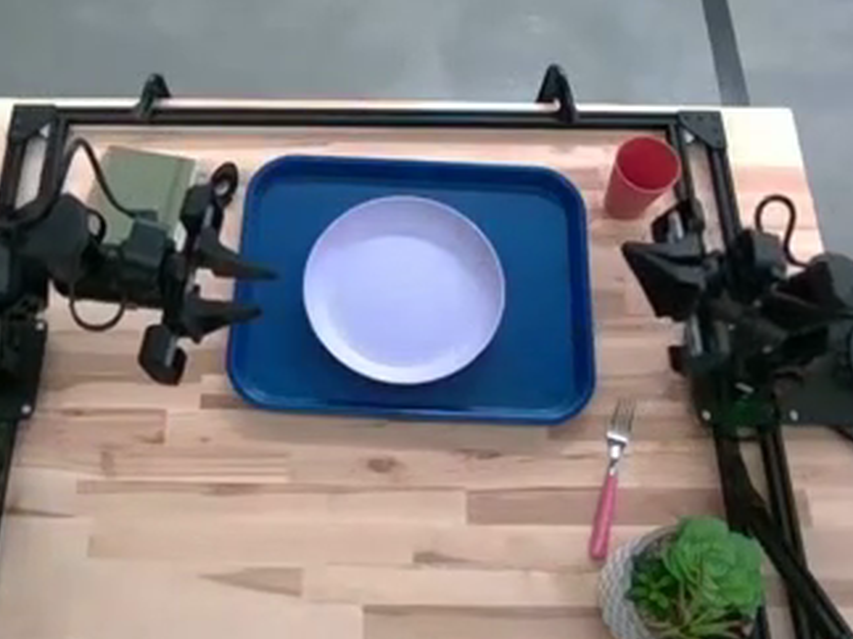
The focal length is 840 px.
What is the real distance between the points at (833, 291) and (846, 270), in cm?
2.9
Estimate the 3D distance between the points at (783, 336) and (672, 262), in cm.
14.1
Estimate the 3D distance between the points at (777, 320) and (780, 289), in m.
0.09
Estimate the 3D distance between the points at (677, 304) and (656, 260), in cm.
4.6
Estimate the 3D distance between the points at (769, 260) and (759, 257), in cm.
1.0
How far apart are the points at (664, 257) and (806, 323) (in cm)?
14.6
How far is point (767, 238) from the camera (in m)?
0.76
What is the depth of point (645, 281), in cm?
78.8
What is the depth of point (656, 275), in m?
0.78
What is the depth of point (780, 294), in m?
0.74
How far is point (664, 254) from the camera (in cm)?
78.4
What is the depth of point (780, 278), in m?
0.74
